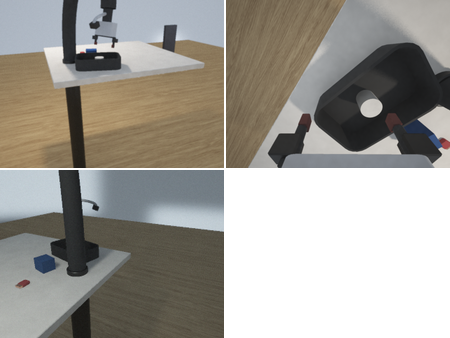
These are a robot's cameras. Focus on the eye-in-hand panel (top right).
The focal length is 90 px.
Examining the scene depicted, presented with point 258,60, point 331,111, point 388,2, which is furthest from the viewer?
point 258,60

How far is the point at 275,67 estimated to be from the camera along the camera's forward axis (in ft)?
3.37

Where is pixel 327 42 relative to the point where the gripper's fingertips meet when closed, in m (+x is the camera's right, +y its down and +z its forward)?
(-0.035, -0.128, 0.080)

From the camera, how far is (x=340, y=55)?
0.670 ft

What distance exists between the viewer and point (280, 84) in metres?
1.10

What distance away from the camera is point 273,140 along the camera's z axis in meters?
0.28

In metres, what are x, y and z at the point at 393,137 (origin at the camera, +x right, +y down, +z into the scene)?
(0.176, 0.168, 0.295)

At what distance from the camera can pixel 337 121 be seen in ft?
0.86

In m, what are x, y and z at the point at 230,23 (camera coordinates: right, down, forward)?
(-1.009, -0.568, 0.876)

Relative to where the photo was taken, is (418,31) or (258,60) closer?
(418,31)

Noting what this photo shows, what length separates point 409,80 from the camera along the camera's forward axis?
0.742 feet

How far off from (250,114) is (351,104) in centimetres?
158.2

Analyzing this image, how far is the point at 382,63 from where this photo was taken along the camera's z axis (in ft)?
0.69

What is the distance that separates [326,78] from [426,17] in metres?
0.24

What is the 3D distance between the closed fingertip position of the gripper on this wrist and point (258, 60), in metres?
1.27

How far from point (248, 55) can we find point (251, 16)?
371 millimetres

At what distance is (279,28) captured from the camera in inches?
35.44

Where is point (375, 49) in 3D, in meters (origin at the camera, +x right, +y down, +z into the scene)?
(0.080, -0.076, 0.202)

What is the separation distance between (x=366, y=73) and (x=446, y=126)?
12.32 inches

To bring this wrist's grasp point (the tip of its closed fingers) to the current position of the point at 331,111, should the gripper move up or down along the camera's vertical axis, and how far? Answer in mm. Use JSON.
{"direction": "down", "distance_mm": 31}

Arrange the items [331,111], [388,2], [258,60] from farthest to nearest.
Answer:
[258,60], [331,111], [388,2]

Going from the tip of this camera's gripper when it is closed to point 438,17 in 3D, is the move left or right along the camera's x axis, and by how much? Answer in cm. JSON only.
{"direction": "right", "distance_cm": 18.7}

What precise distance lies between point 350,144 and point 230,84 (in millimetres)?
1539

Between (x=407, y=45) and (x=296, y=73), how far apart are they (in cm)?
108.3

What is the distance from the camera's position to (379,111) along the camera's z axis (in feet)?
0.66

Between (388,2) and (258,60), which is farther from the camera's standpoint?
(258,60)
